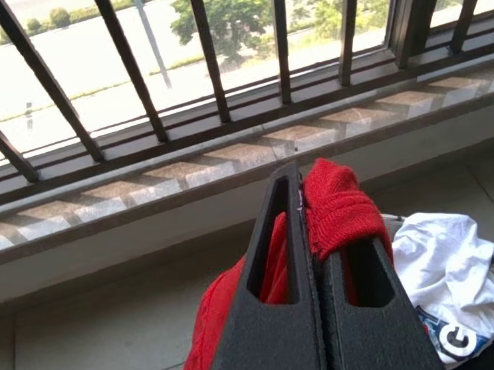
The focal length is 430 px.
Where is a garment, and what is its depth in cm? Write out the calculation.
Location: (449, 282)
Endpoints: (422, 213), (489, 343)
Size in pixels = √((489 − 422)² + (343 − 213)²) = 146 px
Physical size ≈ 21.8 cm
Distance from the camera = focal length × physical size / size in pixels = 430 × 21.8 / 146 = 64.2 cm
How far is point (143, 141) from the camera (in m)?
0.875
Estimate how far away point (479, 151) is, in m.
1.167
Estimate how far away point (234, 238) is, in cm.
107.2
